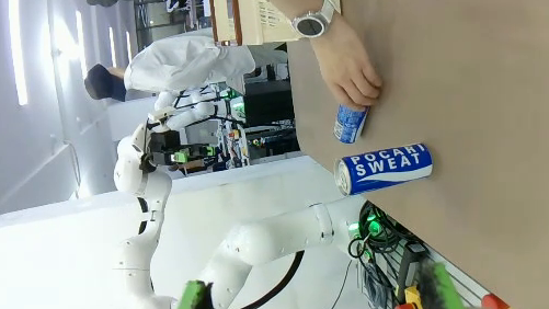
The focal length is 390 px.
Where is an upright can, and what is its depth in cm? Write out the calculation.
Pixel: (386, 167)
Edges: (335, 179), (432, 158)
Size in the image = sqrt((432 - 335)^2 + (179 - 158)^2) = 99 px
Real size ≈ 13.8 cm
Depth = focal length * real size / size in the image = 390 * 13.8 / 99 = 54.4 cm
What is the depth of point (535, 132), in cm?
35.3
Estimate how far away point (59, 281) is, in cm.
173.3
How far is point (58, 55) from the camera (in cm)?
319.5
